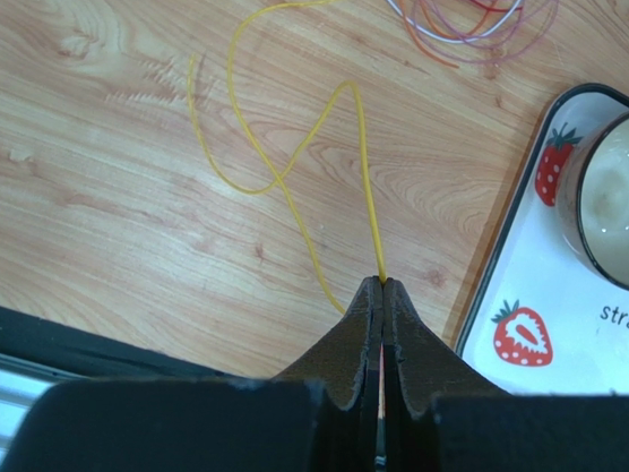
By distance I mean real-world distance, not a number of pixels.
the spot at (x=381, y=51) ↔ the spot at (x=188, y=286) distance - 21 centimeters
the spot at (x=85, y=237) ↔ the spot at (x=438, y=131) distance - 25 centimeters
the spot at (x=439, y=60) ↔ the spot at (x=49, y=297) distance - 31 centimeters
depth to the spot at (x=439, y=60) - 34 centimeters
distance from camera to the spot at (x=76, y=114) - 33 centimeters
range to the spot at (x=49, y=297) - 34 centimeters
